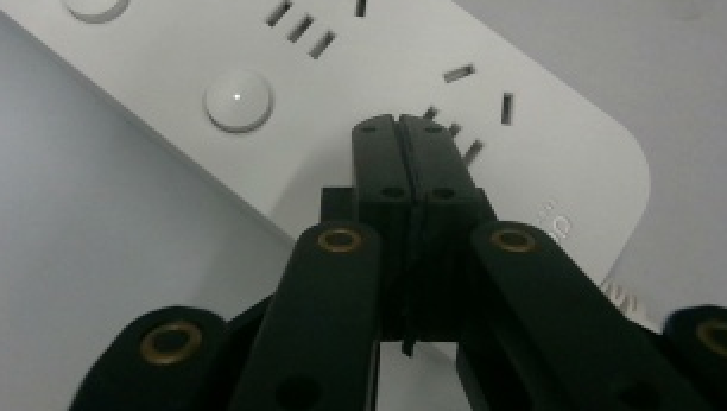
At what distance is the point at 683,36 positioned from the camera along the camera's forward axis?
0.160m

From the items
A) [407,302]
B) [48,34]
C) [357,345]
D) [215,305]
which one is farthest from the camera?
[215,305]

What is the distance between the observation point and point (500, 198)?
11.6 cm

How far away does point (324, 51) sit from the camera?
119 mm

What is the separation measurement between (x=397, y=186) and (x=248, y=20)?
62 mm

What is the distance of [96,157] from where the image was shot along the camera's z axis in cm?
14.2

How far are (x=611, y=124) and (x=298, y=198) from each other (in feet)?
0.246

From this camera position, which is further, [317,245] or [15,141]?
[15,141]

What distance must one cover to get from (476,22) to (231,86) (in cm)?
6.0

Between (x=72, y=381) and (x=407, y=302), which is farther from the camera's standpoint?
(x=72, y=381)

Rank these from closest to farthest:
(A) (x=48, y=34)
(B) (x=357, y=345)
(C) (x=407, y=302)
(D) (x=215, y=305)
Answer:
(B) (x=357, y=345) < (C) (x=407, y=302) < (A) (x=48, y=34) < (D) (x=215, y=305)

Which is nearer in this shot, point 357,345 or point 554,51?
point 357,345

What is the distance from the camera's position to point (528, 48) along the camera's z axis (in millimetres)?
155

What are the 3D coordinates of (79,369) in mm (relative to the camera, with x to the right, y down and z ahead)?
(-74, 42, 134)

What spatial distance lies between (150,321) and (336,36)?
7.9 cm

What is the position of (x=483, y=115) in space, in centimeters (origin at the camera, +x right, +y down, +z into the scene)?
(2.8, -2.1, 11.8)

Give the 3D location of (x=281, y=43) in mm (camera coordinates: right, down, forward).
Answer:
(-19, -37, 118)

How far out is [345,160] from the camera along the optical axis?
0.115 m

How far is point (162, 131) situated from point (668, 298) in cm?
14.2

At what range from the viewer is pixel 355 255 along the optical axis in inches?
2.87

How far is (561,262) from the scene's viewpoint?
7.2 cm

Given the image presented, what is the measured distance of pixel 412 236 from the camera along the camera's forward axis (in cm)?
8.2
